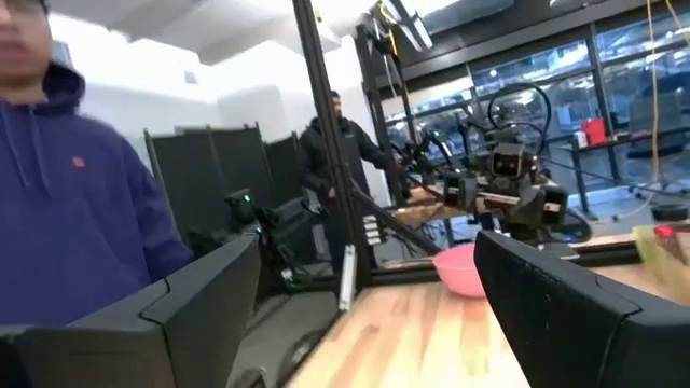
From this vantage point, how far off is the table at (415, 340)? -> 54.6 cm
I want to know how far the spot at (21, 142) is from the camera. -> 46.7 cm
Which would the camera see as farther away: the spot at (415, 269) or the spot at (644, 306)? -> the spot at (415, 269)
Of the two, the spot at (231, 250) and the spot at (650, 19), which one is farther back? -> the spot at (650, 19)
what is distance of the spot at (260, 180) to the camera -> 349.9 cm
